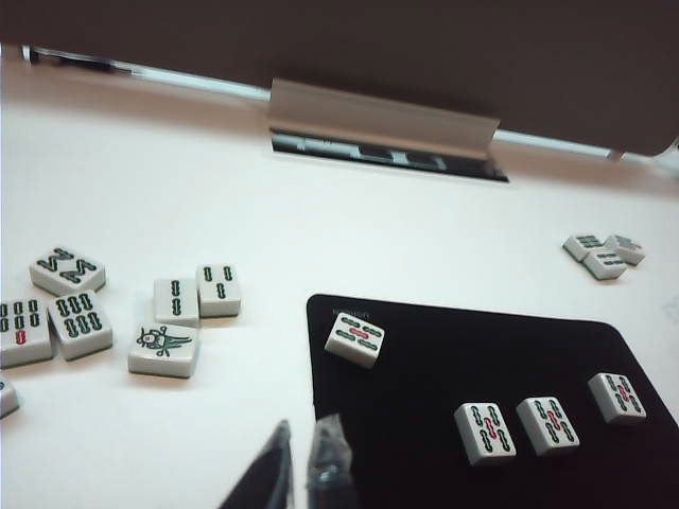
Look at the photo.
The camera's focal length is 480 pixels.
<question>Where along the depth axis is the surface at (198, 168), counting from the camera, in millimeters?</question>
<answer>~561 mm.</answer>
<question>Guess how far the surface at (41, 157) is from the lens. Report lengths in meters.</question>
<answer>~0.500 m.</answer>
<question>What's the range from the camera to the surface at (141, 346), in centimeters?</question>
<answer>~34.8 cm.</answer>
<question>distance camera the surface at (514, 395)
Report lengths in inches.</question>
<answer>~17.2 in.</answer>
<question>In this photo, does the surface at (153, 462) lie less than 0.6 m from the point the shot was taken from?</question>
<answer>Yes.</answer>
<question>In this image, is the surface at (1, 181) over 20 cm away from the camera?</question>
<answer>Yes.</answer>
